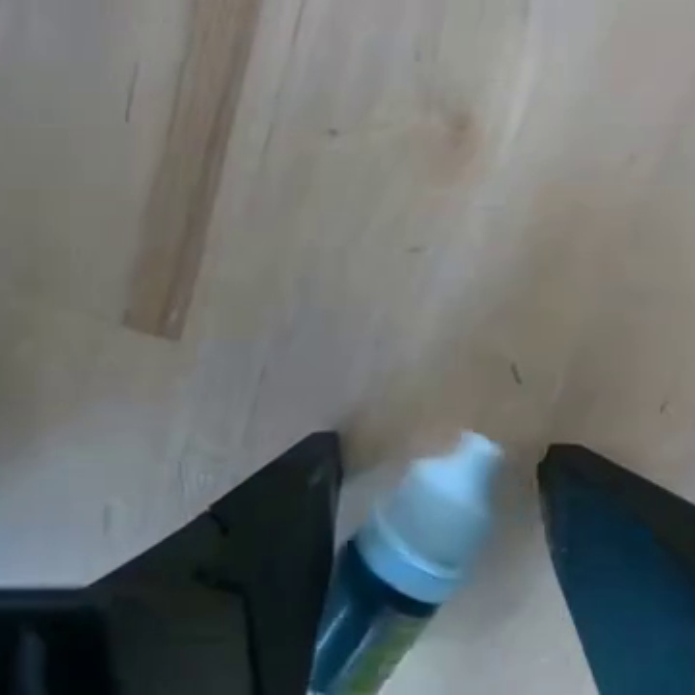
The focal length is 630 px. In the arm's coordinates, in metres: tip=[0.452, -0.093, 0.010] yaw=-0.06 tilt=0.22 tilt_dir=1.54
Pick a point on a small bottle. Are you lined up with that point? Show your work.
Small bottle: at (410, 553)
Where the gripper would land: (441, 463)
Gap right in the image ≈ -0.005 m
Gap up in the image ≈ -0.013 m
Image right, in the arm's axes = (cos(yaw), sin(yaw)) = (cos(-0.06), sin(-0.06)) = (0.998, -0.060)
Image up, in the arm's axes = (-sin(yaw), cos(yaw)) = (0.060, 0.998)
Move = gap right × image right + gap up × image up = -0.005 × (0.998, -0.060) + (-0.013) × (0.060, 0.998) = (-0.006, -0.013) m
New position = tip + move = (0.452, -0.093) + (-0.006, -0.013) = (0.446, -0.106) m
Distance to move = √((-0.006)² + (-0.013)²) = 0.014 m
Lined up (within 0.02 m)? 0.014 < 0.02, so yes
